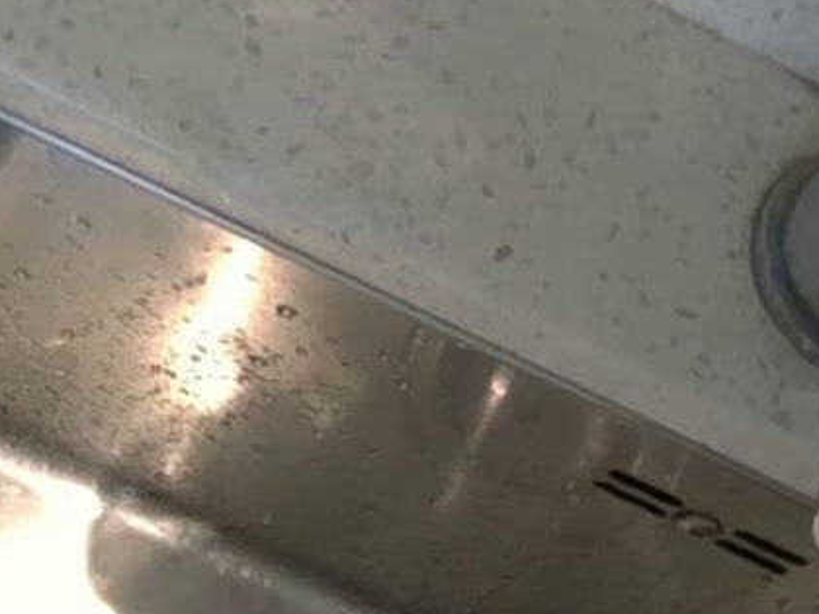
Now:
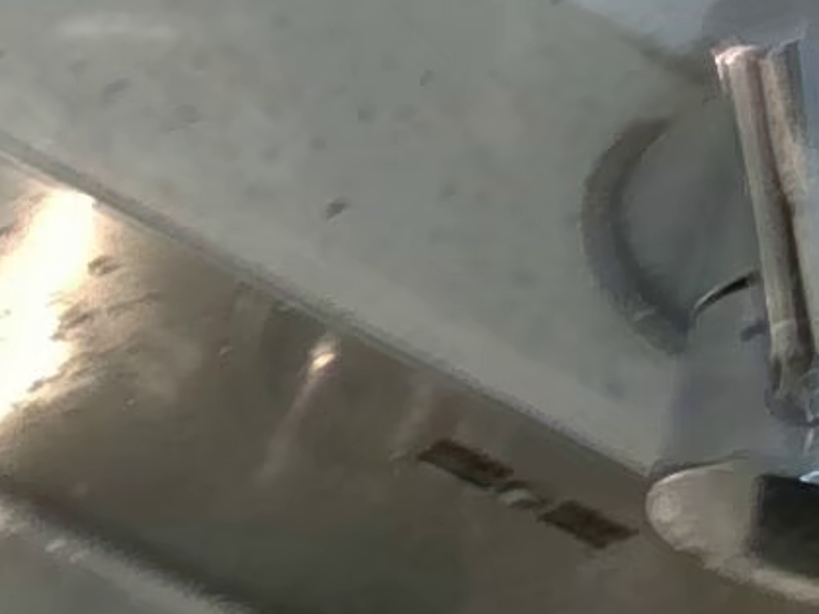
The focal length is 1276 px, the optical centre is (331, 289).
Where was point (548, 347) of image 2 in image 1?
[715, 379]
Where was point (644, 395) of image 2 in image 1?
[810, 424]
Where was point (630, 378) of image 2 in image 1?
[797, 407]
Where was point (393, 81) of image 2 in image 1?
[556, 127]
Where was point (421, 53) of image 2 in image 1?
[582, 99]
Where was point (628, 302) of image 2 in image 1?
[795, 333]
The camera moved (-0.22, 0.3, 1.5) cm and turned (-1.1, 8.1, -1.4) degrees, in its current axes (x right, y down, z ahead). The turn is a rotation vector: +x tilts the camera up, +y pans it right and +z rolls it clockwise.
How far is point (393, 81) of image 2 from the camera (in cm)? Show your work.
Match in image 1: (556, 127)
Lens distortion: small
Corrected for the turn = (556, 127) rotated by (1.1, -8.1, 1.4) degrees = (378, 108)
Shift in y = 108 − 81 = 27 px
Pixels from centre = 108 − 289 = -181 px
Depth = (focal length × move down − pixels from centre × move ahead) ÷ shift = (1276 × 0.3 − (-181) × 1.5) ÷ 27 = (382.8 − (-271.5)) ÷ 27 = 654.3 ÷ 27 = 24.2 cm
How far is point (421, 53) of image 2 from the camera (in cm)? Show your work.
Match in image 1: (582, 99)
Lens distortion: small
Corrected for the turn = (582, 99) rotated by (1.1, -8.1, 1.4) degrees = (404, 81)
Shift in y = 81 − 53 = 28 px
Pixels from centre = 81 − 289 = -208 px
Depth = (focal length × move down − pixels from centre × move ahead) ÷ shift = (1276 × 0.3 − (-208) × 1.5) ÷ 28 = (382.8 − (-312)) ÷ 28 = 694.8 ÷ 28 = 24.8 cm
